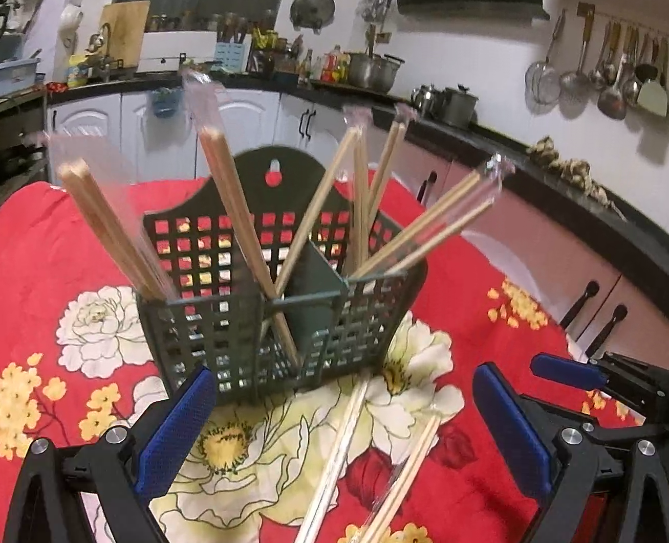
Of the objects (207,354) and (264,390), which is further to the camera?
(264,390)

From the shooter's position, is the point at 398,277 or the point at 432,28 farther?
the point at 432,28

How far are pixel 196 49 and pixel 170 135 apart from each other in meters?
0.748

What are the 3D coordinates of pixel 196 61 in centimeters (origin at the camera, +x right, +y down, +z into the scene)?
(-87.1, -133.2, 152.5)

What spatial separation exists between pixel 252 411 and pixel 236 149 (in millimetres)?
1596

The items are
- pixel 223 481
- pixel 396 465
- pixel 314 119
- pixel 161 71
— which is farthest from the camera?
pixel 161 71

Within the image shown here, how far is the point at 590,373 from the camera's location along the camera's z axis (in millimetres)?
154

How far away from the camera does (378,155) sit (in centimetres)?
79.7

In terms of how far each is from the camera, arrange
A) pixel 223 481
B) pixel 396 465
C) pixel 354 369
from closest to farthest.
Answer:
pixel 223 481 < pixel 396 465 < pixel 354 369

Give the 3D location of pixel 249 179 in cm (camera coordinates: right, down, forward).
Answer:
(-5.5, -5.9, 19.2)

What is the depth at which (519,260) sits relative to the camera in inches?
18.38

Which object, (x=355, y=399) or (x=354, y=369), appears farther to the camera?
(x=354, y=369)

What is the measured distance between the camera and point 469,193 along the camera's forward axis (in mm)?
176

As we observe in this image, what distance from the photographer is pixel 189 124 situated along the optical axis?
1.334 meters

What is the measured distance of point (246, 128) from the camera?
58.40 inches

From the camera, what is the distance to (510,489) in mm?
175

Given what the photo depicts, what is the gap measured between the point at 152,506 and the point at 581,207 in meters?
0.540

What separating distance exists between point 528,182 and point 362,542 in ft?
1.614

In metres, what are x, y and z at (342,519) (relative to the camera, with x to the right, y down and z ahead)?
(0.004, 0.153, 0.151)

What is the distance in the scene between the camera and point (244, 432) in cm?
18.4

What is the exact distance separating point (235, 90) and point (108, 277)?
1.436 meters

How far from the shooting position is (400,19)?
4.480 ft

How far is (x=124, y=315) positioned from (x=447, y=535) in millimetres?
315
